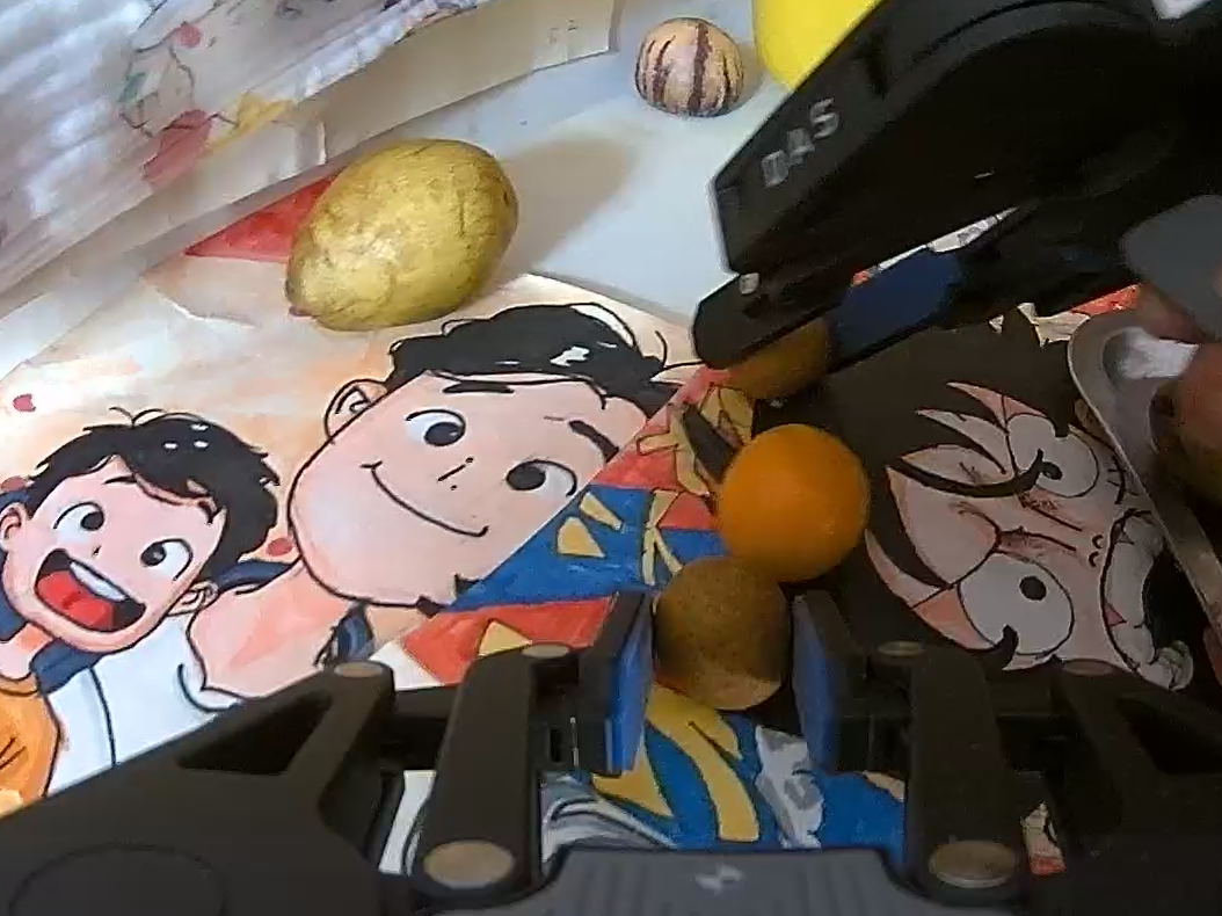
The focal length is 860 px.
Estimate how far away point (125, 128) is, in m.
0.17
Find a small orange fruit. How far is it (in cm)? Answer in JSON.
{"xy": [794, 493], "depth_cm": 18.0}
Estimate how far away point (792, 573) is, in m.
0.18
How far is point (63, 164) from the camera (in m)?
0.15
